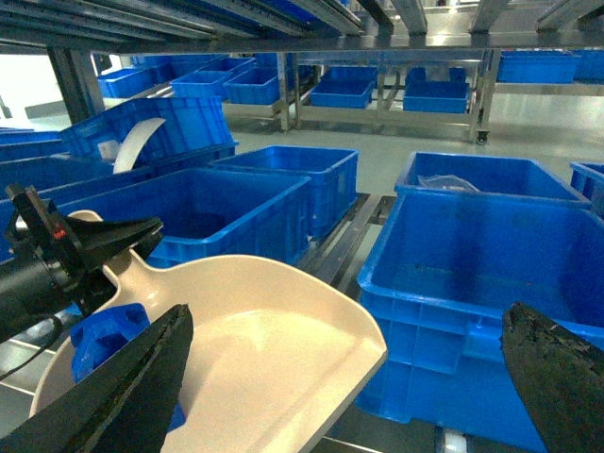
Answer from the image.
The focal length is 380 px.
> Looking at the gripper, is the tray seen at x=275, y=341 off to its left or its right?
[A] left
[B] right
A
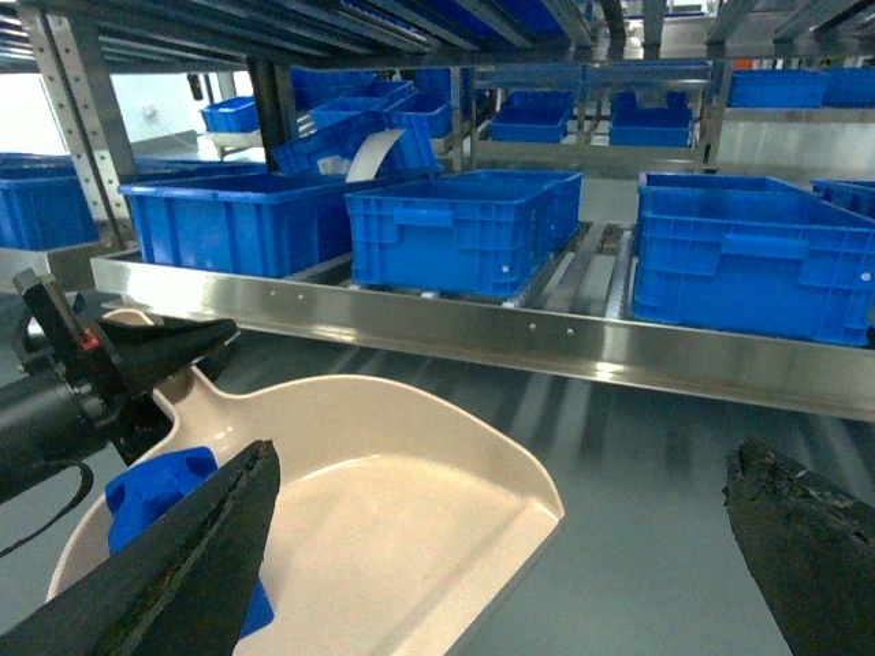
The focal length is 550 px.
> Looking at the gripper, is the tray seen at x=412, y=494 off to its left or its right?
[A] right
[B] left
B
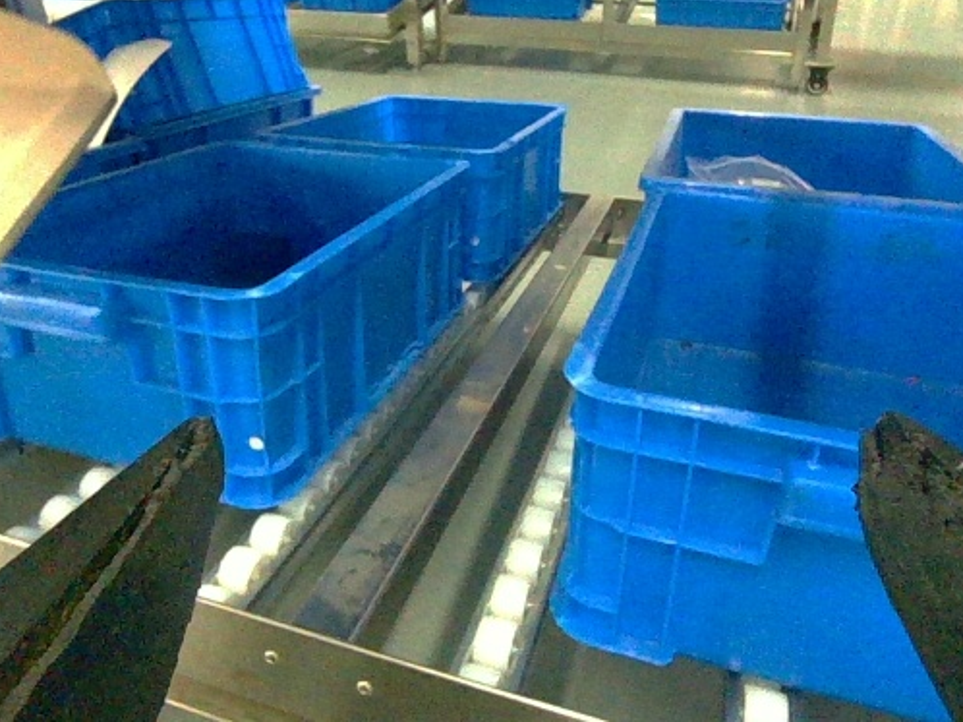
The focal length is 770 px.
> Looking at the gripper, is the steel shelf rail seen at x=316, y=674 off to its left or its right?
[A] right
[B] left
B
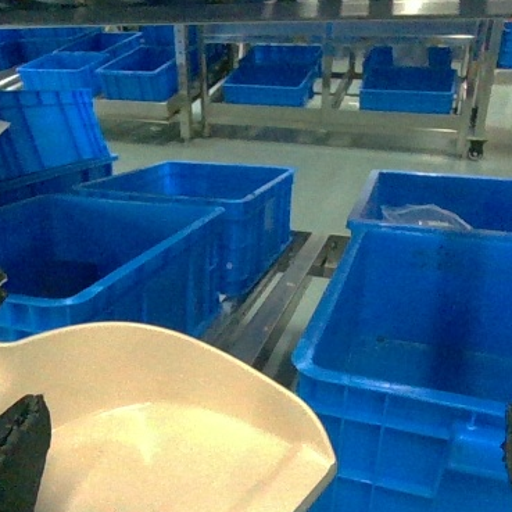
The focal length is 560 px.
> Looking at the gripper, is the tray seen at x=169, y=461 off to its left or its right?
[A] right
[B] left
B
